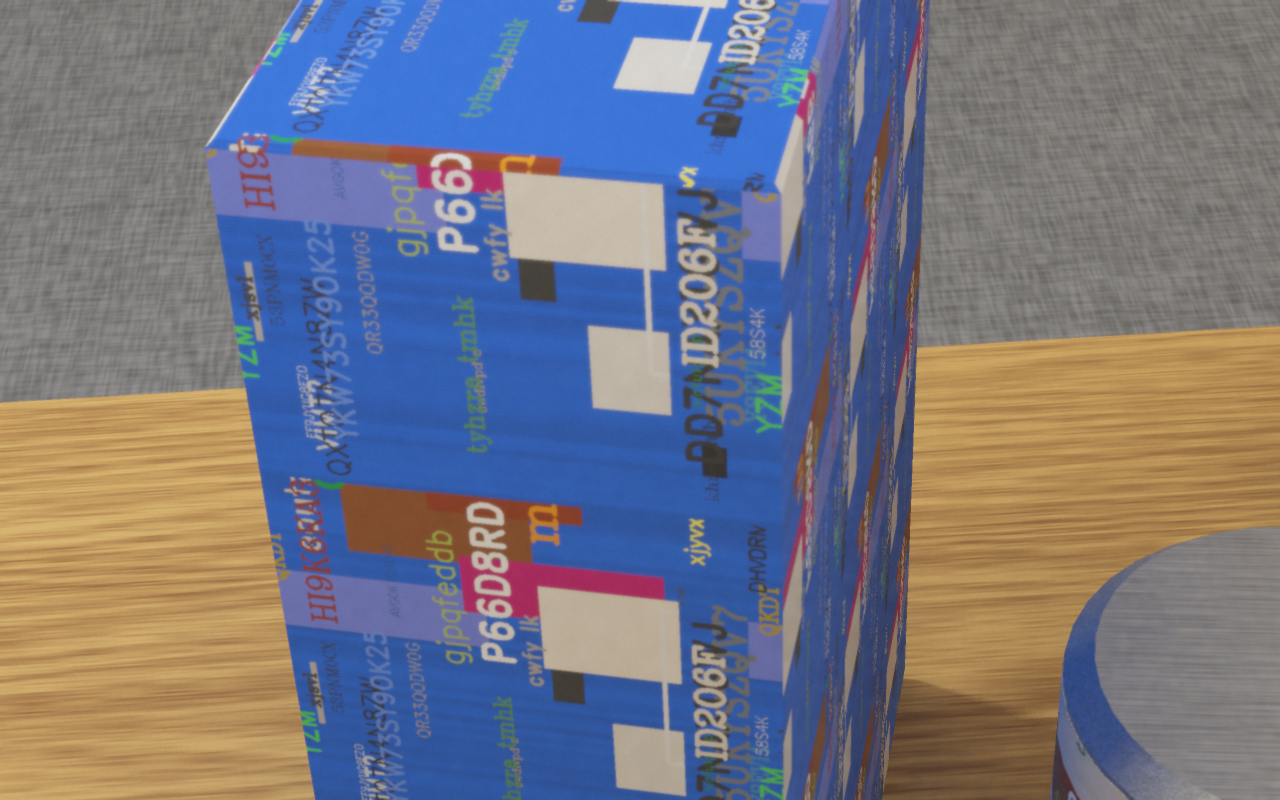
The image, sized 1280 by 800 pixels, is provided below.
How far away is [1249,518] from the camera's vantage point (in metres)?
0.545

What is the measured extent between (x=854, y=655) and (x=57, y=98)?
6.226 feet

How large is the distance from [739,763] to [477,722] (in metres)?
0.034

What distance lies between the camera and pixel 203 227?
200.9 cm

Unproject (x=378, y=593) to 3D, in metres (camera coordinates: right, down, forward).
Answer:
(-0.032, 0.024, 0.305)

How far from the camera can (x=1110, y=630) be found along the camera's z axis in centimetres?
34.0

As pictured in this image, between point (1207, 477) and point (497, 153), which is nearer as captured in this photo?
point (497, 153)

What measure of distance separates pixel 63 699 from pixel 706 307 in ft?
0.939

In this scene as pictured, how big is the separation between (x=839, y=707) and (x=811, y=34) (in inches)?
5.07

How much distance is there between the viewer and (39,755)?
501 millimetres

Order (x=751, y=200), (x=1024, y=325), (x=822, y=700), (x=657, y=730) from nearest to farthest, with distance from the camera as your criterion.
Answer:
1. (x=751, y=200)
2. (x=657, y=730)
3. (x=822, y=700)
4. (x=1024, y=325)

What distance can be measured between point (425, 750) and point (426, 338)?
0.067 metres

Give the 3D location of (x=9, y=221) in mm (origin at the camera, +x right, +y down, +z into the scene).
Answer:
(-516, -146, 2027)

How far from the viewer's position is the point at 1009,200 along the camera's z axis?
1.995 m

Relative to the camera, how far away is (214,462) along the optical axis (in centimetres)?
57.5

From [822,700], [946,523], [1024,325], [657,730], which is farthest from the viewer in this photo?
[1024,325]

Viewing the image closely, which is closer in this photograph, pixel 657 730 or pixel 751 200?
pixel 751 200

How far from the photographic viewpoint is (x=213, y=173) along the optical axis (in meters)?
0.271

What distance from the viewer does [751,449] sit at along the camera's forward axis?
0.915 feet

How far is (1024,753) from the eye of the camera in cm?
49.2

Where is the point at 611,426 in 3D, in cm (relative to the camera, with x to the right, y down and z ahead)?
(-0.3, 0.3, 28.1)

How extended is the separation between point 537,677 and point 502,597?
0.013m
